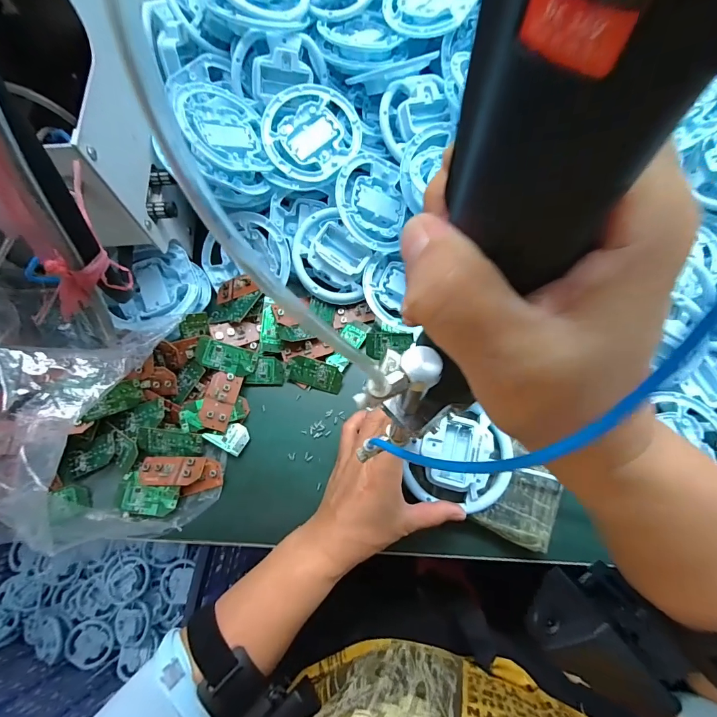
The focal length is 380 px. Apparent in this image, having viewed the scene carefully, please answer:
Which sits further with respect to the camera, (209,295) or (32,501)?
(209,295)

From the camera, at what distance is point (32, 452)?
0.26m

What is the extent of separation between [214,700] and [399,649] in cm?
14.4

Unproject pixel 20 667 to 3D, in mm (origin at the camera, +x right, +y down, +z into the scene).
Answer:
(-782, 715, 883)

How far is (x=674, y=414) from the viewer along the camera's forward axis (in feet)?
1.27

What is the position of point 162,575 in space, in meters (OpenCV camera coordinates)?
(-0.489, 0.542, 0.954)

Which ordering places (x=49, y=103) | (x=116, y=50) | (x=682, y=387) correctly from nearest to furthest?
(x=49, y=103) → (x=116, y=50) → (x=682, y=387)

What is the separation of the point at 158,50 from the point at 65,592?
1185mm

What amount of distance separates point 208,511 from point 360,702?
0.20 metres

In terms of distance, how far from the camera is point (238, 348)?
1.332ft

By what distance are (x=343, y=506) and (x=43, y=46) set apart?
46.8cm

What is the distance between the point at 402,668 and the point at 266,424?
235 millimetres

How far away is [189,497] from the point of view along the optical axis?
37.4 cm

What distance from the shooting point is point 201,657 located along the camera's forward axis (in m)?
0.26

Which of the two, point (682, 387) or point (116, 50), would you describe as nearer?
point (116, 50)

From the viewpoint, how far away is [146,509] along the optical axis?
36.1 cm

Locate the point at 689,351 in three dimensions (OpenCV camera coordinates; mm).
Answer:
(333, -7, 384)

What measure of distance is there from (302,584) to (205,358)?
23.0cm

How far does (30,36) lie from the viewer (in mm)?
322

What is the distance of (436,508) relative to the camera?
32.4 cm

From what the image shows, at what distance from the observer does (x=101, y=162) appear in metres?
0.29

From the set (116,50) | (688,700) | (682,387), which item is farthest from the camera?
(682,387)

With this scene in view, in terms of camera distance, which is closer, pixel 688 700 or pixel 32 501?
pixel 688 700
